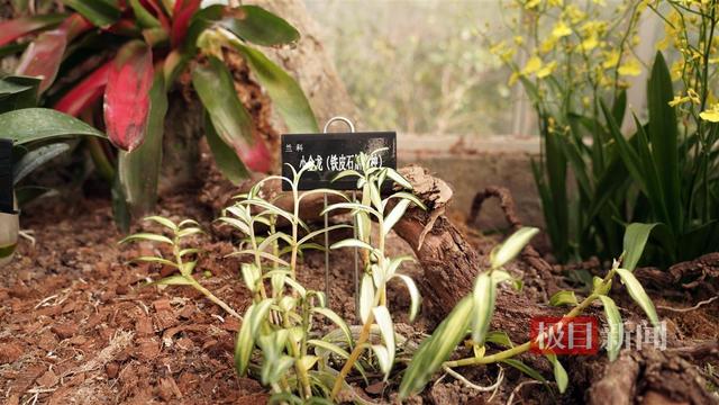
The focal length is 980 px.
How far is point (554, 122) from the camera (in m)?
1.426
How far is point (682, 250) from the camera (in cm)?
127.2
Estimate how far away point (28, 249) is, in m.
1.347
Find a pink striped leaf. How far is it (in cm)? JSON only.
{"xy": [230, 115], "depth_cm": 133.5}
